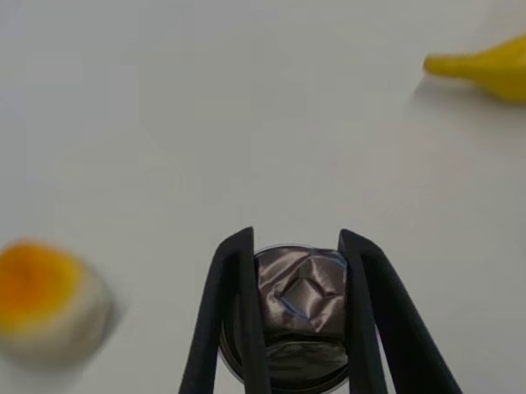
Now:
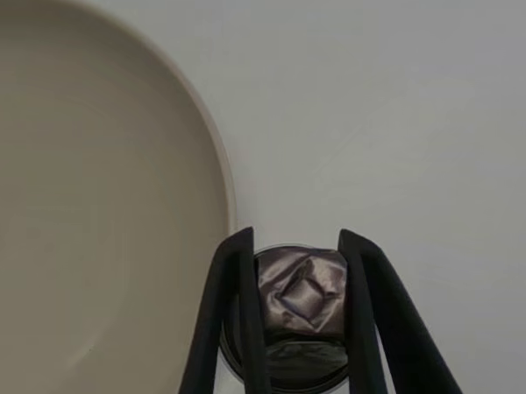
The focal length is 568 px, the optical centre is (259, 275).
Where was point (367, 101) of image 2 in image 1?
out of view
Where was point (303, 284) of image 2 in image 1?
moved
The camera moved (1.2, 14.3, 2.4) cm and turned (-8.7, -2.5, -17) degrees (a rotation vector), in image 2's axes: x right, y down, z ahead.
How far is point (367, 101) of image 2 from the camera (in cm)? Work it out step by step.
In image 1: out of view, so can't triangulate
Depth by eye ≈ 25.1 cm
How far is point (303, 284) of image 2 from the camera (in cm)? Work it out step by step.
In image 1: it moved, so can't triangulate
Depth by eye ≈ 11.1 cm
